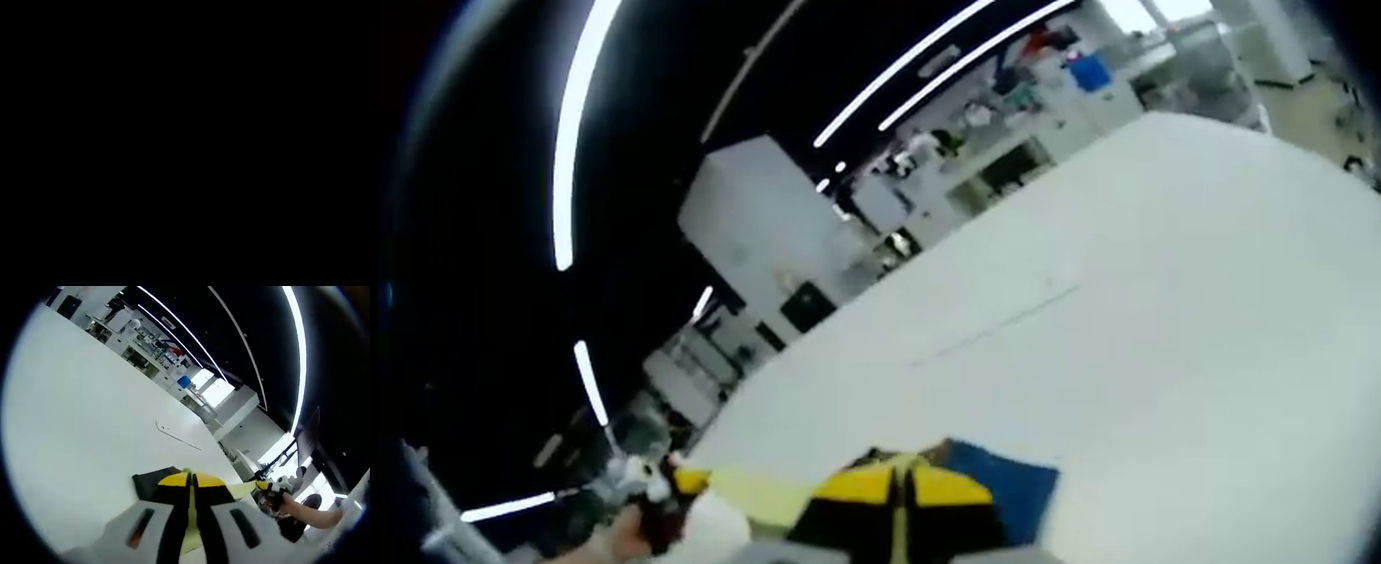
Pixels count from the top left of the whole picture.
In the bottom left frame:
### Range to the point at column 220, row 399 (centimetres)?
561.5

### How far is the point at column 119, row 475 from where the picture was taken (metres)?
0.180

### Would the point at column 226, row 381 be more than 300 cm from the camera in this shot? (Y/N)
Y

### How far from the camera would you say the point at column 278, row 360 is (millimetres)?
2114

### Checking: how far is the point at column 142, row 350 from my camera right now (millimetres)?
2027

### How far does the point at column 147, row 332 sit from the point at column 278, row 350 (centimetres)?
544.8

